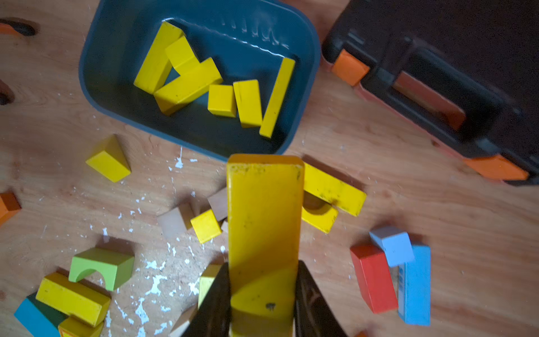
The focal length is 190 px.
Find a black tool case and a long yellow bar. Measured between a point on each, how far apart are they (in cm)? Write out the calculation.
Black tool case: pixel (437, 87), depth: about 21.1 cm
Long yellow bar: pixel (264, 209), depth: about 7.4 cm
Difference across the image: about 21.7 cm
Depth difference = 21.1 - 7.4 = 13.7 cm
Distance = sqrt(difference across the image^2 + depth difference^2) = sqrt(21.7^2 + 13.7^2) = 25.7 cm
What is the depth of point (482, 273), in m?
0.235
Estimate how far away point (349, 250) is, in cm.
24.5
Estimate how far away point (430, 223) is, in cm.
24.1
